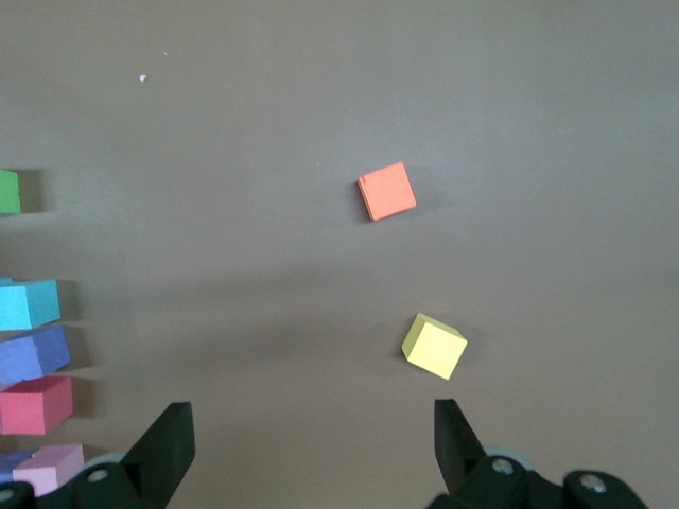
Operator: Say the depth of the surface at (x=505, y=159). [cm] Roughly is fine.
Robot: 59cm
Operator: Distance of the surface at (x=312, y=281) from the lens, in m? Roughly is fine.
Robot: 0.60m
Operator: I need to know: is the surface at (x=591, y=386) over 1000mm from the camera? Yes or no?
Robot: No
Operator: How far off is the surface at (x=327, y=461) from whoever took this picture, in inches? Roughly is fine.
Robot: 25in
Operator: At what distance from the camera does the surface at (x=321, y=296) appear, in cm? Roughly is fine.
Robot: 61cm
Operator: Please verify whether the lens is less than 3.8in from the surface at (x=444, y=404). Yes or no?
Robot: No
